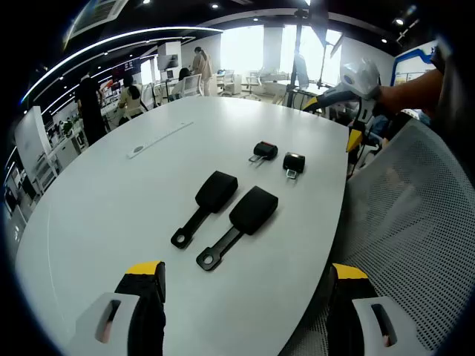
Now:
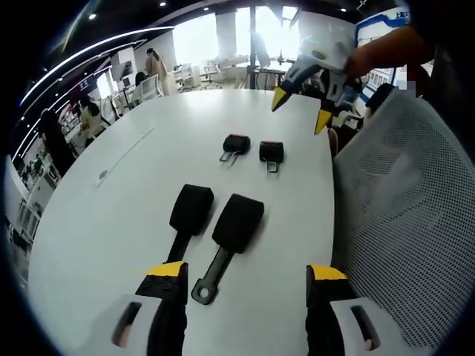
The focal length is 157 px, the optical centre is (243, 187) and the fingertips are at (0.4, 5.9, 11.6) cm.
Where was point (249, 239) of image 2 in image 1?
[261, 225]
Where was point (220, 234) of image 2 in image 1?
[237, 214]
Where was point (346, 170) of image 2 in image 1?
[357, 190]
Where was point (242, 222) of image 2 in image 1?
[257, 208]
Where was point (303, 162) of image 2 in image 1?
[320, 176]
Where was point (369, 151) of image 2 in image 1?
[380, 176]
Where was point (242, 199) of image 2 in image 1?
[261, 191]
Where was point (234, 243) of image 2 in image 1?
[246, 225]
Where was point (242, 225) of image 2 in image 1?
[257, 210]
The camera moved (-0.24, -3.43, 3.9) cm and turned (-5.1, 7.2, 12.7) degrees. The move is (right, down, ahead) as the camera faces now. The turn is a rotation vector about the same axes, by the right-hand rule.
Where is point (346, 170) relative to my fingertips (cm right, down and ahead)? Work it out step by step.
Same point in image 1: (357, 190)
Lens distortion: too large to triangulate
Estimated depth ≈ 25.3 cm
Right of the camera ≈ 19.8 cm
Down from the camera ≈ -3.3 cm
From the fingertips = (right, down, depth) − fingertips = (19.8, -3.3, 25.3) − (0.4, 5.9, 11.6) = (19.4, -9.2, 13.7) cm
Between the fingers? no
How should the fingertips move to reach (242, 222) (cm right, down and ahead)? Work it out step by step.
Same point in image 1: (257, 208)
Lens distortion: small
Without the rotation = (257, 208) rotated by (5.1, -7.2, -12.7) degrees = (240, 193)
Shift in y = 193 − 222 = -29 px
Pixels from centre = 193 − 187 = 6 px
Depth = (focal length × move down − pixels from centre × move ahead) ÷ shift = (157 × (-3.43) − 6 × 3.9) ÷ (-29) = (-538.51 − 23.4) ÷ (-29) = -561.91 ÷ (-29) = 19.4 cm
Right of the camera = (x − centre x) × depth ÷ focal length = (242 − 243) × 19.4 ÷ 157 = -0.1 cm
Down from the camera = (y − centre y) × depth ÷ focal length = (222 − 187) × 19.4 ÷ 157 = 4.3 cm
From the fingertips = (right, down, depth) − fingertips = (-0.1, 4.3, 19.4) − (0.4, 5.9, 11.6) = (-0.5, -1.6, 7.8) cm
Between the fingers? no
